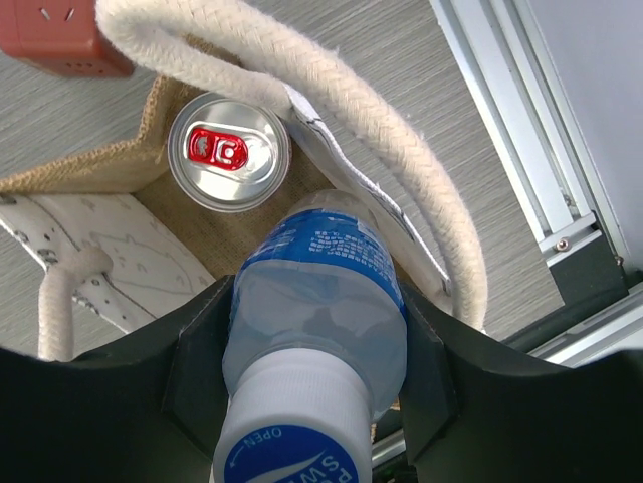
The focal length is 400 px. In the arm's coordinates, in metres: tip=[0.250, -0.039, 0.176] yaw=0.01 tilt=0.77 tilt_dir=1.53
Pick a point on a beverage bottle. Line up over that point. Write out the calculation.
Beverage bottle: at (315, 356)
Going straight down, the gripper lands at: (315, 288)
Gap right in the image: about -0.002 m
Gap up in the image: about -0.002 m
Image right, in the arm's axes = (cos(yaw), sin(yaw)) = (cos(0.01), sin(0.01)) = (1.000, 0.010)
Image up, in the arm's axes = (-sin(yaw), cos(yaw)) = (-0.010, 1.000)
Move = gap right * image right + gap up * image up = -0.002 * (1.000, 0.010) + (-0.002) * (-0.010, 1.000) = (-0.002, -0.002) m
Target = tip + move = (0.250, -0.039) + (-0.002, -0.002) = (0.248, -0.041) m
Length of the move = sqrt((-0.002)^2 + (-0.002)^2) = 0.003 m
Lined up before the move (within 0.02 m)? 0.003 < 0.02, so yes
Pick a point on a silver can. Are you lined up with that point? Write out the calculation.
Silver can: at (228, 146)
Going straight down, the gripper lands at: (315, 288)
Gap right in the image: about -0.036 m
Gap up in the image: about 0.055 m
Image right, in the arm's axes = (cos(yaw), sin(yaw)) = (cos(0.01), sin(0.01)) = (1.000, 0.010)
Image up, in the arm's axes = (-sin(yaw), cos(yaw)) = (-0.010, 1.000)
Move = gap right * image right + gap up * image up = -0.036 * (1.000, 0.010) + 0.055 * (-0.010, 1.000) = (-0.037, 0.055) m
Target = tip + move = (0.250, -0.039) + (-0.037, 0.055) = (0.213, 0.016) m
Length of the move = sqrt((-0.037)^2 + 0.055^2) = 0.066 m
Lined up (within 0.02 m)? 0.066 >= 0.02, so no
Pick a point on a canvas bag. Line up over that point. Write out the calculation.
Canvas bag: at (139, 277)
Going straight down, the gripper lands at: (315, 288)
Gap right in the image: about -0.087 m
Gap up in the image: about -0.006 m (measured in the arm's xy plane; from this camera angle, the point appears above the landing spot)
Image right, in the arm's axes = (cos(yaw), sin(yaw)) = (cos(0.01), sin(0.01)) = (1.000, 0.010)
Image up, in the arm's axes = (-sin(yaw), cos(yaw)) = (-0.010, 1.000)
Move = gap right * image right + gap up * image up = -0.087 * (1.000, 0.010) + (-0.006) * (-0.010, 1.000) = (-0.087, -0.007) m
Target = tip + move = (0.250, -0.039) + (-0.087, -0.007) = (0.163, -0.046) m
Length of the move = sqrt((-0.087)^2 + (-0.007)^2) = 0.087 m
Lined up before the move (within 0.02 m)? 0.087 >= 0.02, so no
